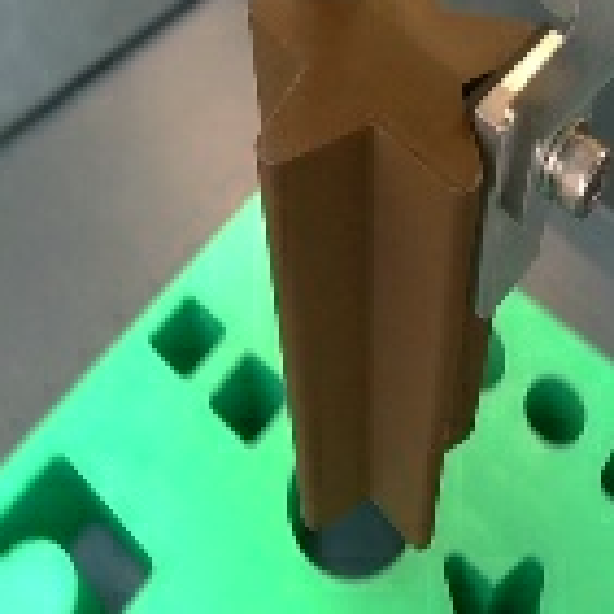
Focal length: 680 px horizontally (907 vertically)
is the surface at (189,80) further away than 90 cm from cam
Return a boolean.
False

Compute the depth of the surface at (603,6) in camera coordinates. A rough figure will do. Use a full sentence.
The surface at (603,6) lies at roughly 10 cm from the camera.

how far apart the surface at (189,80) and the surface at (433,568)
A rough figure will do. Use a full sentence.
The segment joining the surface at (189,80) and the surface at (433,568) has a length of 32 cm.

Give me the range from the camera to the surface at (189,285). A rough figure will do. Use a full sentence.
The range from the camera to the surface at (189,285) is 33 cm.

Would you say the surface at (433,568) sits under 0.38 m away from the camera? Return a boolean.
True

